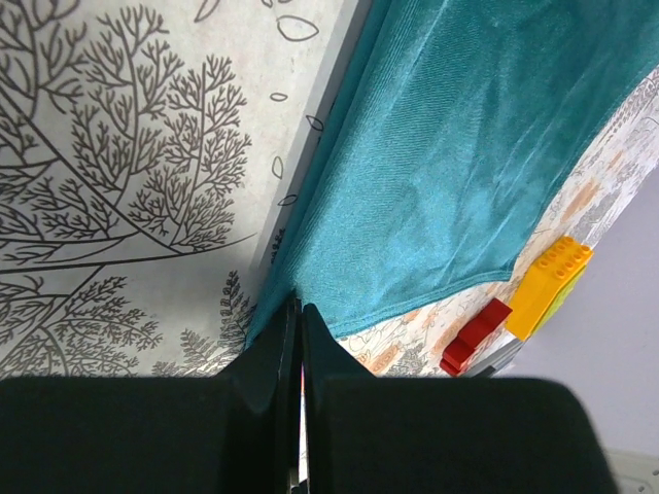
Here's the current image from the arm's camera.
Could you estimate how far the cloth at (492,82) is from the fingertips of the gripper?
=> My estimate: 0.103 metres.
